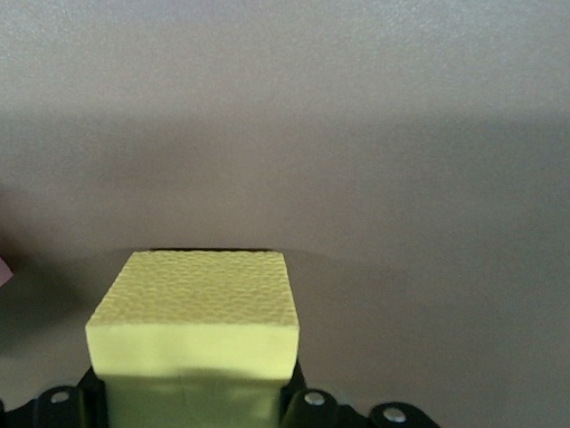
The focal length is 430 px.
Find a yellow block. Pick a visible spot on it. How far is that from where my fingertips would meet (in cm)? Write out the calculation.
Where the fingertips would meet: pixel (201, 373), depth ~ 16.4 cm
Yellow block: pixel (193, 330), depth ~ 11.7 cm
Ahead = object depth - fingertip depth = 11.7 - 16.4 = -4.7 cm
Right of the fingertips ~ 0.1 cm
Down from the fingertips ~ -2.9 cm
Straight-line distance = sqrt(ahead**2 + right**2 + down**2) = sqrt((-4.7)**2 + 0.1**2 + (-2.9)**2) = 5.5 cm
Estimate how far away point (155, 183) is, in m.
0.170
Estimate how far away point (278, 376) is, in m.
0.121
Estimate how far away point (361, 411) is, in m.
0.201
